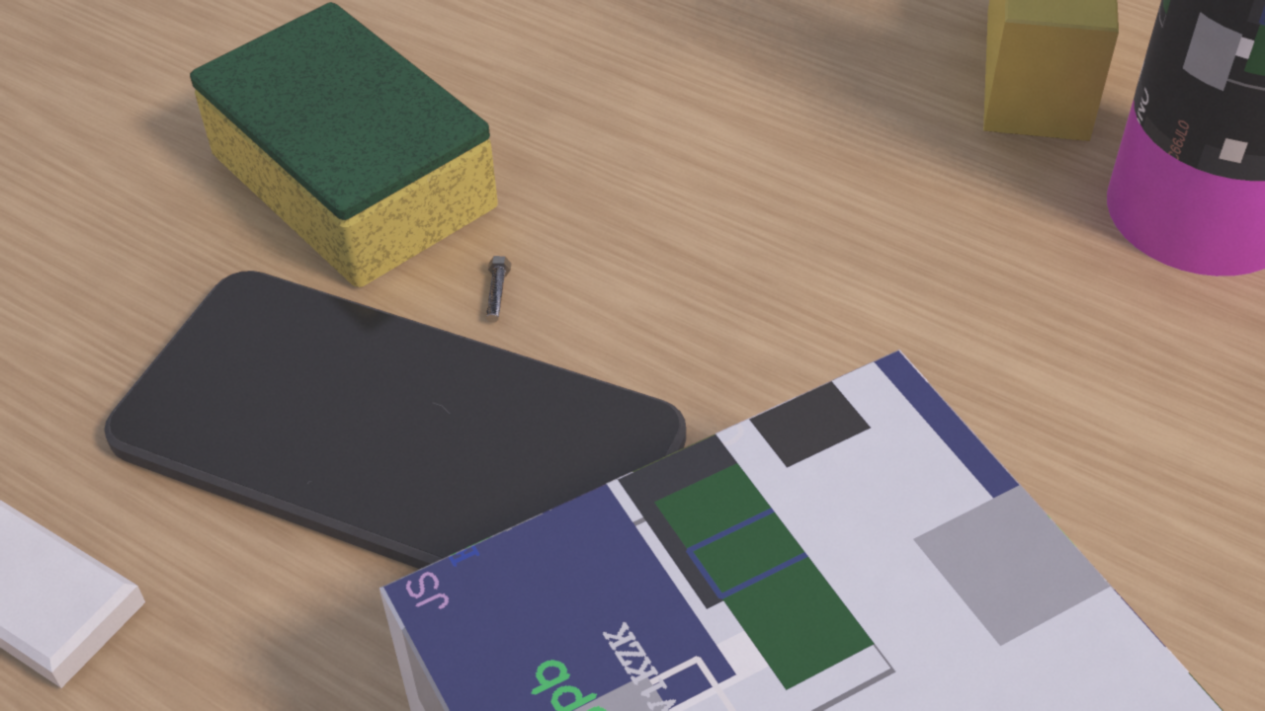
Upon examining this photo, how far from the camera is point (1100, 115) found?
53.9 centimetres

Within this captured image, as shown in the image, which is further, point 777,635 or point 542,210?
point 542,210

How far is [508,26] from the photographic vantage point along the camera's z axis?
1.892 ft

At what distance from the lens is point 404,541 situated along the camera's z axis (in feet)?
1.375

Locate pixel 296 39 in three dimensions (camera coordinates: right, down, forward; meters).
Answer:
(-0.110, -0.104, 0.516)

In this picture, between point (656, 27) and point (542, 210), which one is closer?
point (542, 210)

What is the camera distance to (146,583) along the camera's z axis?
0.422 meters

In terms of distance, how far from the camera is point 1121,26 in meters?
0.570

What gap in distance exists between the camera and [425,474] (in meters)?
0.433

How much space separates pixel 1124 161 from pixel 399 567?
0.834 ft

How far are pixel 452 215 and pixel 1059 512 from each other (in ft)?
0.675

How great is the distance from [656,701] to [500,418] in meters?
0.137

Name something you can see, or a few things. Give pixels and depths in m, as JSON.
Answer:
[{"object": "phone", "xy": [376, 422], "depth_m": 0.446}, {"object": "sponge", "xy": [347, 141], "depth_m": 0.482}]

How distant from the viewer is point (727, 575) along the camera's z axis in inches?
13.70

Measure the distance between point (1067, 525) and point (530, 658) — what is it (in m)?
0.169

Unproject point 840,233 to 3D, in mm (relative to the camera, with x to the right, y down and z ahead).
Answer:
(66, -39, 503)

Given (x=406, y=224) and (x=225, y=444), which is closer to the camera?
(x=225, y=444)

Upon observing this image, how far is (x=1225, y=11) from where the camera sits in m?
0.424
